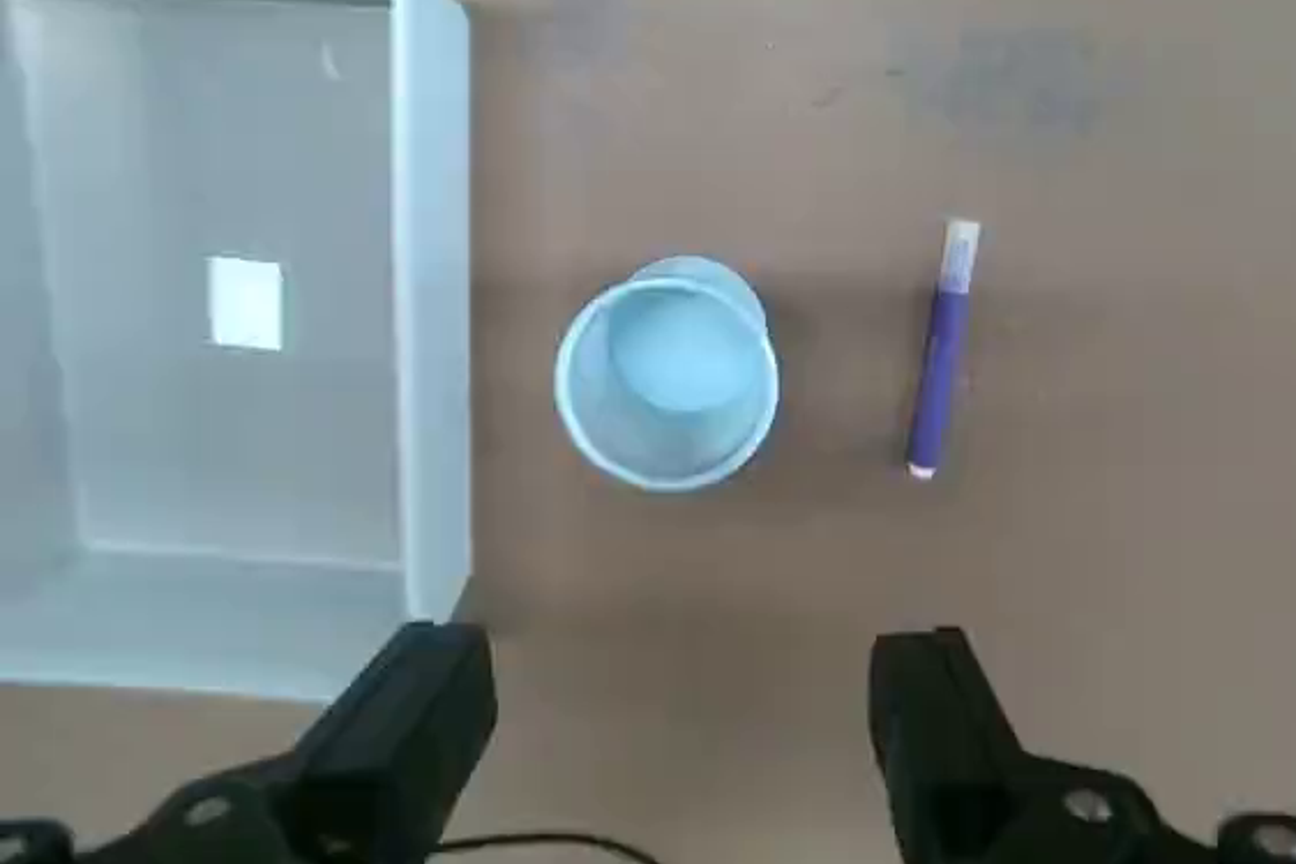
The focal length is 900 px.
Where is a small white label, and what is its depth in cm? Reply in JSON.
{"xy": [243, 284], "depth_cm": 44.9}
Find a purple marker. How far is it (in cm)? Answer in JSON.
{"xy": [951, 302], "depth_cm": 43.9}
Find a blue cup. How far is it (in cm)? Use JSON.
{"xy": [669, 367], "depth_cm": 45.4}
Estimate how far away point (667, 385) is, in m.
0.457
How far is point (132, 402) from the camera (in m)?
0.466
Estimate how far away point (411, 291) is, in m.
0.357
